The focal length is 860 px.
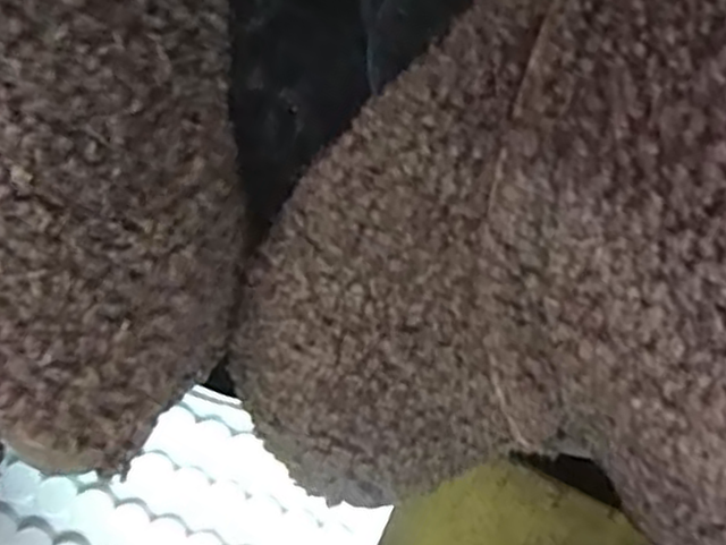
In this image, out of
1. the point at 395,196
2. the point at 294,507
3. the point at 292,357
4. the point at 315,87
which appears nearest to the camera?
the point at 395,196

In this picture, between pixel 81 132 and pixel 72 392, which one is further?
pixel 72 392

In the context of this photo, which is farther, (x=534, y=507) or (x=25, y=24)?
(x=534, y=507)

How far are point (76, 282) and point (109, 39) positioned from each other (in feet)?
0.161

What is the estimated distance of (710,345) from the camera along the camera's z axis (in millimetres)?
147

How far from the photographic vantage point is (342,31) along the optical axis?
0.220m

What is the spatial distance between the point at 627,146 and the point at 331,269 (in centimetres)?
7.0

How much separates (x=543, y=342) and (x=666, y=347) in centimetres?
2.3

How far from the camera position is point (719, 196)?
131 mm

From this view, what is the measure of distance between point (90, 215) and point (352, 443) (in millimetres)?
83

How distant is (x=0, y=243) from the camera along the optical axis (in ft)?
0.549

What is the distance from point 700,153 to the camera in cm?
13.0

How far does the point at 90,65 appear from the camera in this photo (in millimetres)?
155

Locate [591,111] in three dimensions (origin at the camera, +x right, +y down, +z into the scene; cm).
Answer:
(3.7, -2.6, 14.3)

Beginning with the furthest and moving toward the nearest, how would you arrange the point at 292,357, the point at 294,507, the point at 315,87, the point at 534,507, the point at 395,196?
the point at 534,507, the point at 294,507, the point at 315,87, the point at 292,357, the point at 395,196

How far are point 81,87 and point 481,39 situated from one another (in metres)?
0.071

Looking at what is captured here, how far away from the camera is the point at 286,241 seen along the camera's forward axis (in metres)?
0.196

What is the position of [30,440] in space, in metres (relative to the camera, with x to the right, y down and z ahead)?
(-0.071, 0.036, 0.180)

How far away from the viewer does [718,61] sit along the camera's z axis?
0.125 metres

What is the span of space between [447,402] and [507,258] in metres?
0.054

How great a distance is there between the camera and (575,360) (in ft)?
0.539

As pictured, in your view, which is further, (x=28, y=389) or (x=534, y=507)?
(x=534, y=507)

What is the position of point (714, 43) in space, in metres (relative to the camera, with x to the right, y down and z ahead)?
(0.049, -0.032, 0.125)
